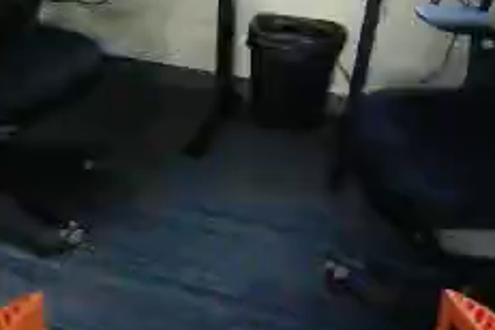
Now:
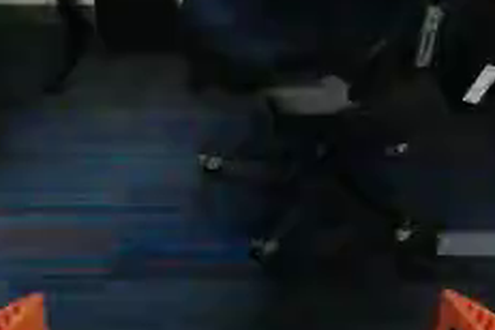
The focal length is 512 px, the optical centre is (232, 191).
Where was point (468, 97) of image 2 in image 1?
out of view
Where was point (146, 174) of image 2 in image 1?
[268, 267]
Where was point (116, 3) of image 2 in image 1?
[274, 84]
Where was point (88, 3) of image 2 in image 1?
[244, 76]
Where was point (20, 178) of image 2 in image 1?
[144, 242]
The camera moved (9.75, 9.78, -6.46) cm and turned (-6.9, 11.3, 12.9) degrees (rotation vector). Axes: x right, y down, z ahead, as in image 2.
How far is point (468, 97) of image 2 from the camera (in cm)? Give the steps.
Match in image 1: out of view, so can't triangulate
Depth by eye ≈ 178.7 cm
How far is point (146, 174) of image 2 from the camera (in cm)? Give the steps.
Match in image 1: (268, 267)
Lens distortion: small
With the camera's turn undone = (268, 267) rotated by (6.9, -11.3, -12.9) degrees = (177, 207)
Disparity in y = 207 - 174 = 33 px
Pixels from centre = 207 - 191 = 16 px
Depth = (focal length × move down - pixels from centre × move ahead) / disparity = (512 × 9.78 - 16 × (-6.46)) / 33 = (5007.36 - (-103.36)) / 33 = 5110.72 / 33 = 154.9 cm
